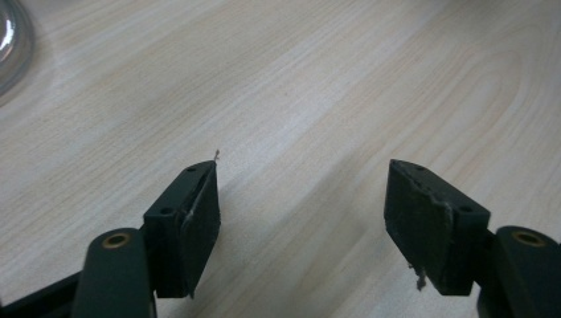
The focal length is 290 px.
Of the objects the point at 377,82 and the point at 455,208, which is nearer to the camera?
the point at 455,208

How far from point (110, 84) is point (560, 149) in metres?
0.21

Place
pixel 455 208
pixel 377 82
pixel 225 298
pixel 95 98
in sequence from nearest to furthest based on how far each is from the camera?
pixel 455 208 → pixel 225 298 → pixel 95 98 → pixel 377 82

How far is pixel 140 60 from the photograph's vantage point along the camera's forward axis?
13.2cm

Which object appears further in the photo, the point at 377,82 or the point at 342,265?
the point at 377,82

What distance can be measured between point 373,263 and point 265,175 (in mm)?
55

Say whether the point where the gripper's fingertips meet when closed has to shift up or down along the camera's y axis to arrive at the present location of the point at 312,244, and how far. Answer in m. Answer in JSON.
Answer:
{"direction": "down", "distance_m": 0.025}

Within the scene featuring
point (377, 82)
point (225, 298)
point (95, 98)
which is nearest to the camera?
point (225, 298)

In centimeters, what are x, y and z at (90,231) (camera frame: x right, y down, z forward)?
(-6.9, 2.6, 10.3)

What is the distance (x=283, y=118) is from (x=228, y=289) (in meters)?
0.07

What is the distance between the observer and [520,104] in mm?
148

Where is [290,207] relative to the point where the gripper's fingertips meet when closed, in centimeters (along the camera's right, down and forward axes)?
(-0.6, 1.2, 0.2)

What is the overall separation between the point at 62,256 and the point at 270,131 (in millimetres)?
89

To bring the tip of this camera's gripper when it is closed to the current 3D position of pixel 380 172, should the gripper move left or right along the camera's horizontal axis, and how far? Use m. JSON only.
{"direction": "right", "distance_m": 0.034}

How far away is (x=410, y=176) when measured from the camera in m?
0.08

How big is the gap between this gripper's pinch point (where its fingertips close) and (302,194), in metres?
0.008

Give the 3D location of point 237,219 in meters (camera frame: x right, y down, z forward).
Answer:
(-0.017, 0.023, 0.111)

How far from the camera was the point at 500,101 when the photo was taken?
147 mm

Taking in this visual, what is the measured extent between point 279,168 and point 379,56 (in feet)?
0.27

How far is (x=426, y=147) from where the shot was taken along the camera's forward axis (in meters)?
0.13

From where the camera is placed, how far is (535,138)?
0.461 feet

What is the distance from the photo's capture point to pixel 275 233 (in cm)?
11.1

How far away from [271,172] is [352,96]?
0.183 feet

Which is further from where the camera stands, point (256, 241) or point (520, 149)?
point (520, 149)

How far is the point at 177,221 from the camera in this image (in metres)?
0.06

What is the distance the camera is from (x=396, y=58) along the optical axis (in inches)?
5.90

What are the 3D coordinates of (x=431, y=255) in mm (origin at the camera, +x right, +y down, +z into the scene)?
(37, 24, 70)
